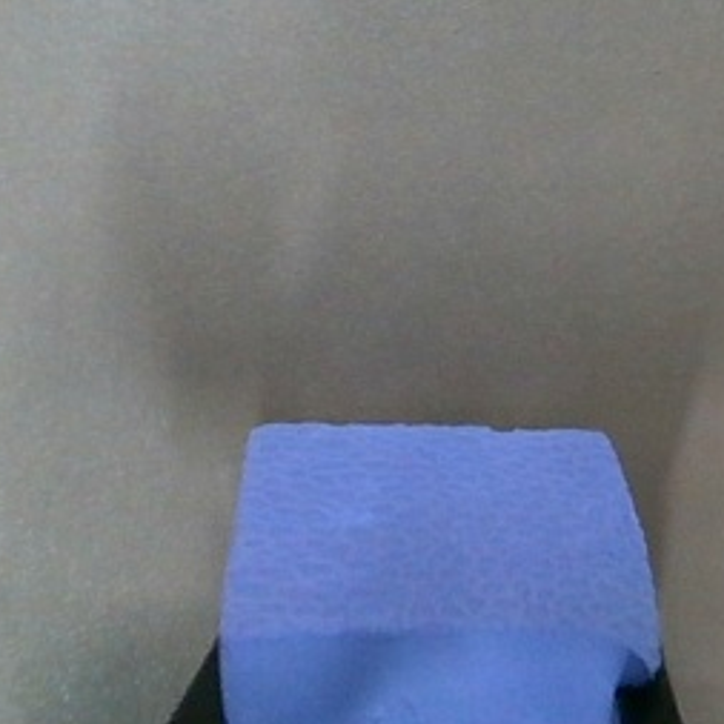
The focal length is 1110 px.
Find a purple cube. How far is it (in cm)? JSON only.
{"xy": [436, 590], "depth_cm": 13.3}
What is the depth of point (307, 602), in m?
0.13
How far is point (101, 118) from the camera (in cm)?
17.1
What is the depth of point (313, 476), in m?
0.15
